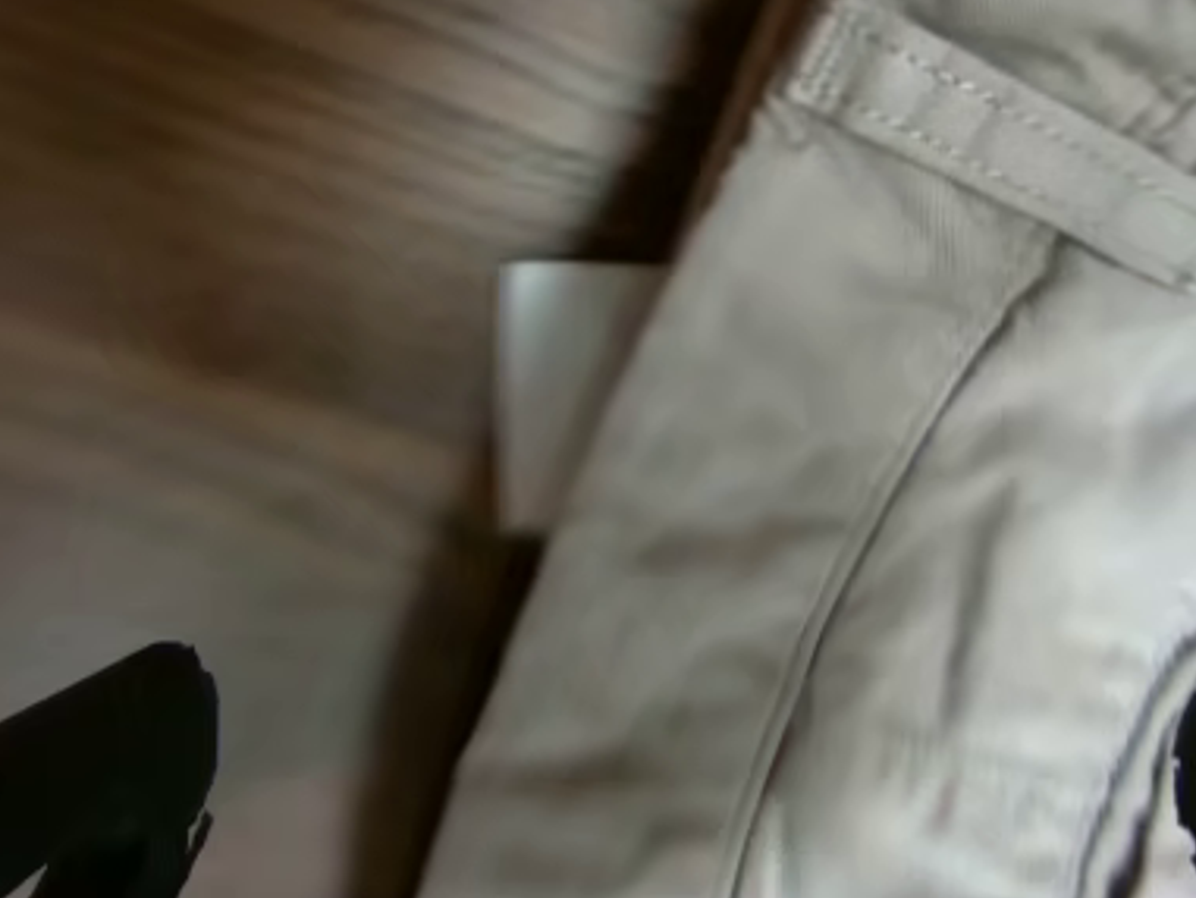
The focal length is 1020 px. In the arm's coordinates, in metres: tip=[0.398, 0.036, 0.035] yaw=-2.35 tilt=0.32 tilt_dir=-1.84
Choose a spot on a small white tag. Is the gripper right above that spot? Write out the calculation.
Small white tag: pixel (544, 387)
Spot straight below the gripper: (605, 505)
Gap right in the image ~ -0.007 m
Gap up in the image ~ 0.016 m
Image right, in the arm's axes = (cos(yaw), sin(yaw)) = (cos(-2.35), sin(-2.35)) = (-0.703, -0.711)
Image up, in the arm's axes = (-sin(yaw), cos(yaw)) = (0.711, -0.703)
Move = gap right * image right + gap up * image up = -0.007 * (-0.703, -0.711) + 0.016 * (0.711, -0.703) = (0.016, -0.006) m
New position = tip + move = (0.398, 0.036) + (0.016, -0.006) = (0.414, 0.030) m
Distance to move = sqrt(0.016**2 + (-0.006)**2) = 0.017 m
Lined up (within 0.02 m)? 0.017 < 0.02, so yes
